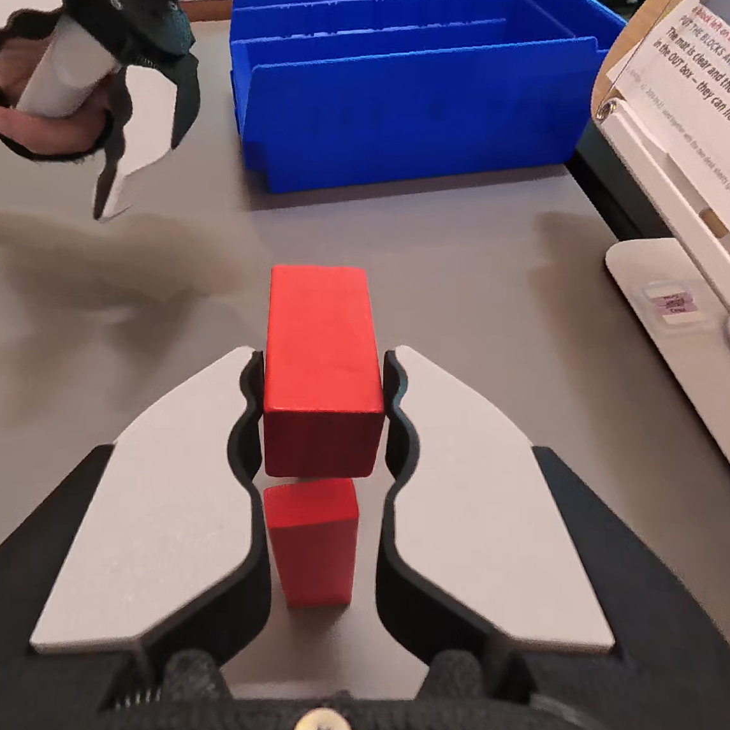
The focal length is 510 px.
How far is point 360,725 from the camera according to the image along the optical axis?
0.05 meters

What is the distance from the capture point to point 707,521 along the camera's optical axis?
0.866 ft

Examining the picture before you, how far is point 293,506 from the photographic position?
0.522ft

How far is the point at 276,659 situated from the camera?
210 millimetres

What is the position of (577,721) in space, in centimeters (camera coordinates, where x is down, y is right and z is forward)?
(3.8, 2.2, 5.6)

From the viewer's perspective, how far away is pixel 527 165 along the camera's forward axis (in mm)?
467

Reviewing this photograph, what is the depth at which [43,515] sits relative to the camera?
7.5 centimetres

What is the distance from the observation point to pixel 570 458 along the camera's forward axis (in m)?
0.28

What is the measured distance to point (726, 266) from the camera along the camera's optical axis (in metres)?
0.22

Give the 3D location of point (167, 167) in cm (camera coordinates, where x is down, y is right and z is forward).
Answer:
(-17.7, -18.2, 45.7)

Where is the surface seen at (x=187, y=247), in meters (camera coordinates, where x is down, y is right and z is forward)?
(-0.089, -0.138, 0.384)

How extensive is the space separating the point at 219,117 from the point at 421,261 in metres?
0.29

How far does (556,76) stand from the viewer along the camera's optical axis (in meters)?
0.40
